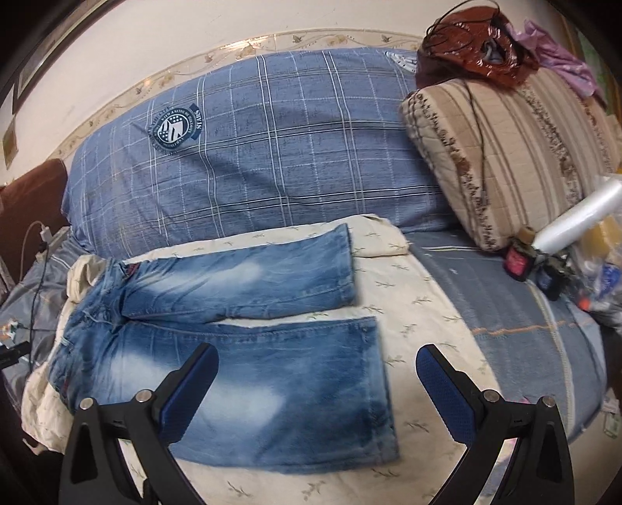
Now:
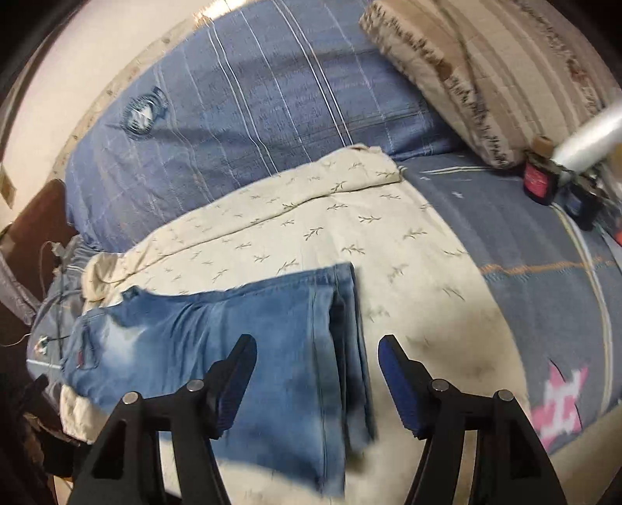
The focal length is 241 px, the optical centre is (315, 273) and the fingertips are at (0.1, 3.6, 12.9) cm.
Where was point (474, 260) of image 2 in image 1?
[466, 324]
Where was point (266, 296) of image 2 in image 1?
[297, 336]
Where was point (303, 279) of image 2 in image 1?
[336, 325]
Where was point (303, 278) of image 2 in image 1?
[336, 325]
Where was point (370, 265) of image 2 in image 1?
[387, 322]
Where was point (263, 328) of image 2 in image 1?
[283, 361]
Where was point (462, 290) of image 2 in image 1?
[457, 346]
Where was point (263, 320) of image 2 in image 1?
[286, 355]
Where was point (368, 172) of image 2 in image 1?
[382, 243]
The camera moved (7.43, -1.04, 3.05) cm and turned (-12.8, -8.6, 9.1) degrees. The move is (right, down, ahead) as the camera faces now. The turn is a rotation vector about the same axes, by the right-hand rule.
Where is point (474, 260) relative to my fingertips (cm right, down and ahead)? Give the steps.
Match in image 1: (466, 324)
Lens distortion: too large to triangulate
Depth ≈ 19.3 cm
Right of the camera ≈ 15.2 cm
Down from the camera ≈ -1.2 cm
Offset = (right, down, depth) - fingertips = (15.2, -1.2, 19.3) - (0.1, 3.6, 12.9) = (15.1, -4.8, 6.4) cm
Would the fingertips close on that exact spot? no
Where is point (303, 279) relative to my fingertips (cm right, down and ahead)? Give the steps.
Match in image 1: (336, 325)
Lens distortion: small
Without the rotation = (336, 325) rotated by (12.8, 8.6, -9.1) degrees = (376, 264)
Shift in x = 376 - 303 = 73 px
Pixels from centre = 376 - 315 = 61 px
Depth = (focal length · move right - pixels from centre · move ahead) / shift = (241 · 7.43 - 61 · 3.05) / 73 = (1790.63 - 186.05) / 73 = 1604.58 / 73 = 22.0 cm
Right of the camera = (x - centre x) · depth / focal length = (303 - 315) · 22.0 / 241 = -1.1 cm
Down from the camera = (y - centre y) · depth / focal length = (279 - 273) · 22.0 / 241 = 0.5 cm
Offset = (right, down, depth) - fingertips = (-1.1, 0.5, 22.0) - (0.1, 3.6, 12.9) = (-1.2, -3.1, 9.1) cm
Would the fingertips close on that exact spot? no
